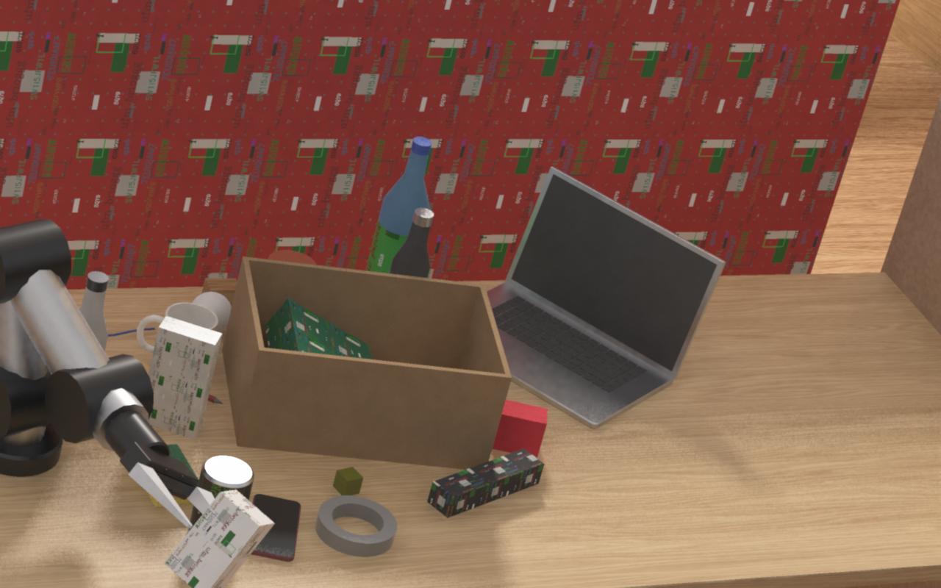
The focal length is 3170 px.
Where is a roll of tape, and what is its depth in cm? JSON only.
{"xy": [353, 540], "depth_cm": 447.3}
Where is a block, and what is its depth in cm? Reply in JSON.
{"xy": [520, 428], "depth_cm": 478.3}
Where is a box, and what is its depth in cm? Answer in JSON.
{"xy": [485, 483], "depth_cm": 465.0}
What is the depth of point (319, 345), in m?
4.748
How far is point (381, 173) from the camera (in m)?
5.326
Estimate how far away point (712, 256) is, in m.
5.027
